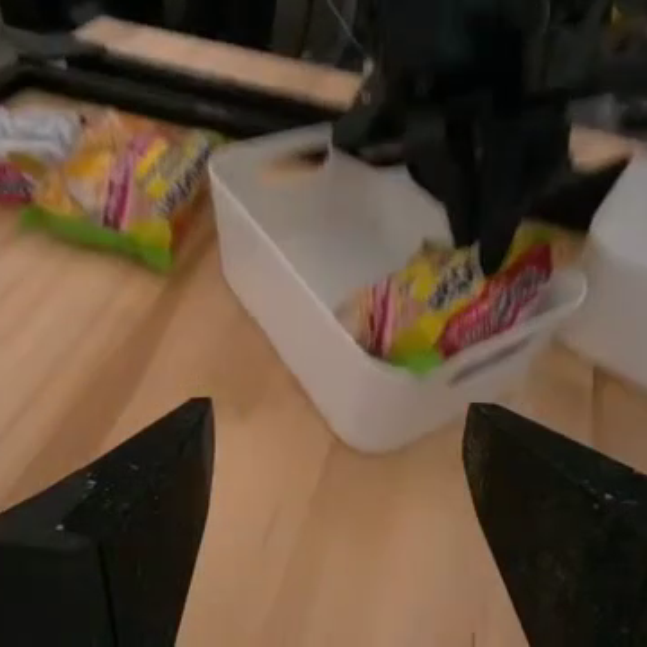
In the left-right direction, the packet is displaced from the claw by 3 inches to the right.
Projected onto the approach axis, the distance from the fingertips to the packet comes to 7 inches.
